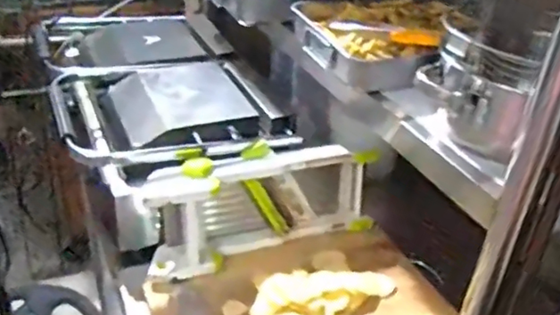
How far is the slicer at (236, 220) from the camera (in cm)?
90.8
